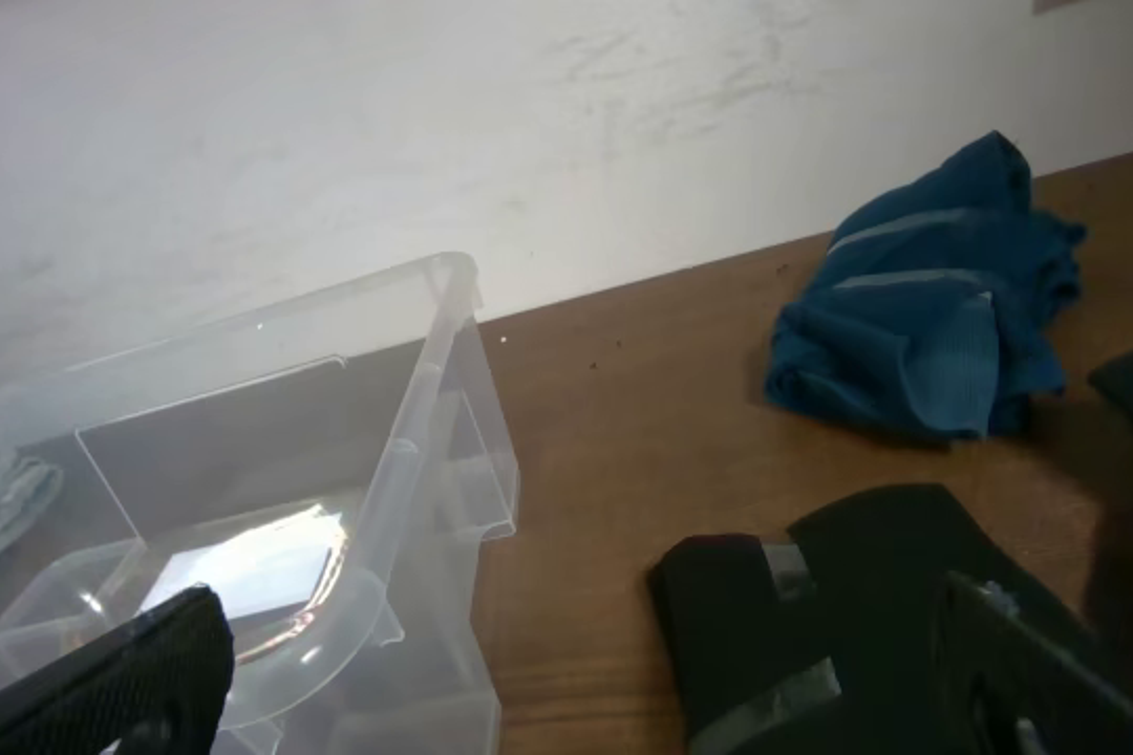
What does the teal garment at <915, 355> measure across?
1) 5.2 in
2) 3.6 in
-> 1
